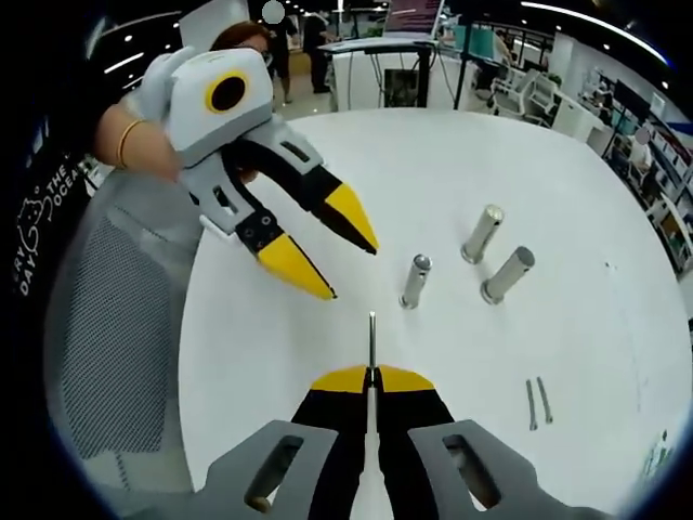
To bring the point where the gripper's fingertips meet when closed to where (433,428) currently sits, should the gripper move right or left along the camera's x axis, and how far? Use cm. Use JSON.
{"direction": "right", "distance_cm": 1.7}

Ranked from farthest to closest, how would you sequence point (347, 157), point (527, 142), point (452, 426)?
point (527, 142)
point (347, 157)
point (452, 426)

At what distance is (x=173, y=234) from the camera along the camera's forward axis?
23.2 cm

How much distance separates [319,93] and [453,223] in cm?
350.3

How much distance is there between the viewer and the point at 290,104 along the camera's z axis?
2.45 m

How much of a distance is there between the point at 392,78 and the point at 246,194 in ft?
7.32

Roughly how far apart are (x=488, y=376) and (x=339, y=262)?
175 mm

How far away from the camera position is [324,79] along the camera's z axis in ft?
8.24

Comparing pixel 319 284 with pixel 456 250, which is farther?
pixel 456 250

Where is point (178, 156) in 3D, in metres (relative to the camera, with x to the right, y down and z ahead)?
(-0.111, -0.066, 0.094)

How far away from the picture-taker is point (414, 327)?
186 mm

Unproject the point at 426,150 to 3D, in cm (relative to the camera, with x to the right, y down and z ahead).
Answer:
(10.5, -18.6, 33.1)

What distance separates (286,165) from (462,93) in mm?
2031

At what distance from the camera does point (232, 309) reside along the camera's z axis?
19.9cm

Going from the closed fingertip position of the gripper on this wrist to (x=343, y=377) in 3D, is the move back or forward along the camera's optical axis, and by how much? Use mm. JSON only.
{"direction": "back", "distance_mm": 32}

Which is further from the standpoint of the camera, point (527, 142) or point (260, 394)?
point (527, 142)

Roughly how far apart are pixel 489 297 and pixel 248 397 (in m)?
0.23

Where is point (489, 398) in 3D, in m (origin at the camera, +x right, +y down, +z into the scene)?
(0.108, 0.112, 0.146)

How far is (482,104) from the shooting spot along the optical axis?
167.1 cm

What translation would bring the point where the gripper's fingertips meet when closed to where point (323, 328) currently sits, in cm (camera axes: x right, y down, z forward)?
(-3.7, -0.7, 6.3)

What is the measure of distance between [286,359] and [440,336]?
0.13 meters

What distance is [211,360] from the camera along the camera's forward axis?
17.1 cm

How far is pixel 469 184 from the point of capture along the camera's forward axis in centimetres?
28.2

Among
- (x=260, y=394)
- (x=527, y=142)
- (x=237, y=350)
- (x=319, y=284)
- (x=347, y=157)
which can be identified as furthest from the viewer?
(x=527, y=142)

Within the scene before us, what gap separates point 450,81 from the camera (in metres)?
1.31

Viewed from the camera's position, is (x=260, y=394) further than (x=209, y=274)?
No

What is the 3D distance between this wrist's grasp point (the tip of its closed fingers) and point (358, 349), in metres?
0.05
